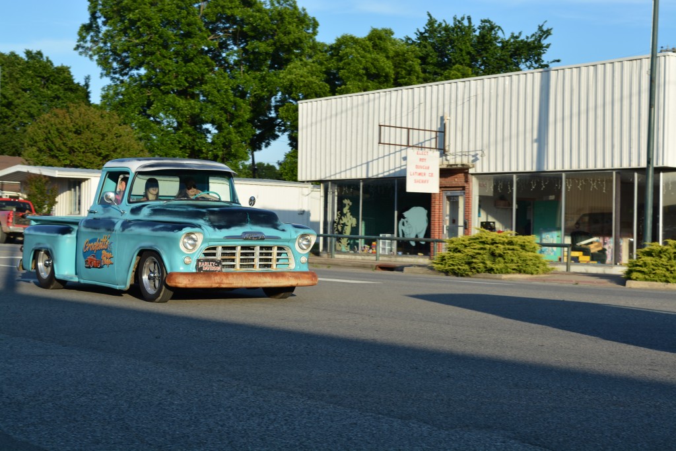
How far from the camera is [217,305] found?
11539 mm

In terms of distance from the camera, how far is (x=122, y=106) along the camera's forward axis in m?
53.3

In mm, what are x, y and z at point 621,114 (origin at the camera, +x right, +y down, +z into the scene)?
(8301, -3247, 25672)

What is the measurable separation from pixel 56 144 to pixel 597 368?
47.3 metres

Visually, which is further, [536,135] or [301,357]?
[536,135]

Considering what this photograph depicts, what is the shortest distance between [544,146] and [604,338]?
1935 centimetres

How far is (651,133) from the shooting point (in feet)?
73.7

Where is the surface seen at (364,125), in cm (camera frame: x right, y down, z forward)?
(101, -388, 3391)

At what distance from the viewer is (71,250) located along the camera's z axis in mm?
12922

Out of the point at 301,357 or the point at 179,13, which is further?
the point at 179,13

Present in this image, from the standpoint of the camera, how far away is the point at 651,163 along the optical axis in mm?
22641

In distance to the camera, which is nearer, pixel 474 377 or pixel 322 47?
pixel 474 377

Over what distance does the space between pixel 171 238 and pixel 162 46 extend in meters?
42.5

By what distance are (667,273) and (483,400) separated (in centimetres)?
1499

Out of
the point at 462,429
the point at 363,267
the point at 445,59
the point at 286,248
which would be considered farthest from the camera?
the point at 445,59

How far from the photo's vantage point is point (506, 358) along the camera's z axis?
7.68m

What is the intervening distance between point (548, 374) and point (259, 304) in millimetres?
5614

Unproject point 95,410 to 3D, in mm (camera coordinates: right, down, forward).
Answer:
(-1524, 1161, 5508)

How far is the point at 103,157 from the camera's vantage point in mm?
50469

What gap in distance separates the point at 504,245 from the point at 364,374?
648 inches

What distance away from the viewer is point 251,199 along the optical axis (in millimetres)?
13617

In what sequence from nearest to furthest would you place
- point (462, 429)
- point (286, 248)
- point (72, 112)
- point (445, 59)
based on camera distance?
point (462, 429)
point (286, 248)
point (72, 112)
point (445, 59)

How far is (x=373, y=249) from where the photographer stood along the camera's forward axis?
32969 mm
